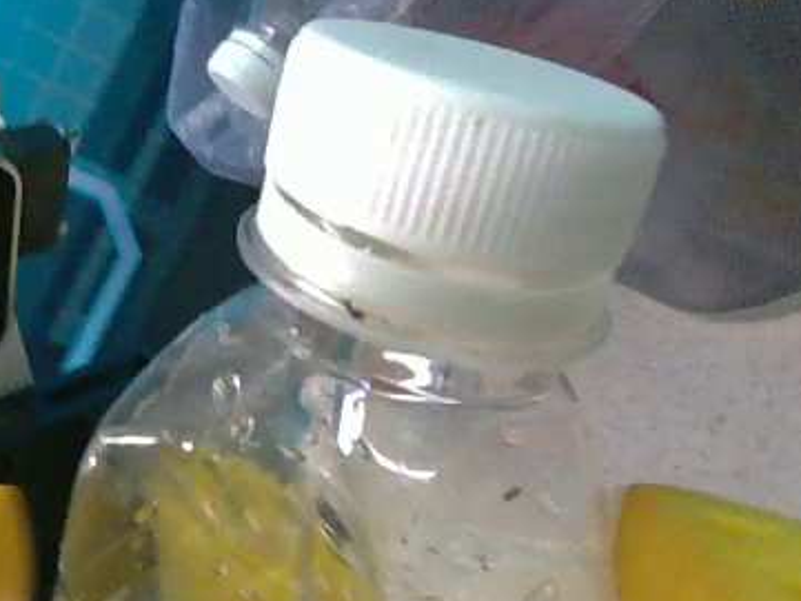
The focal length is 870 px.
The gripper should point straight at the white cap at (455, 167). How far must it move in each in-plane direction?

right by 1.2 centimeters / up by 4.1 centimeters

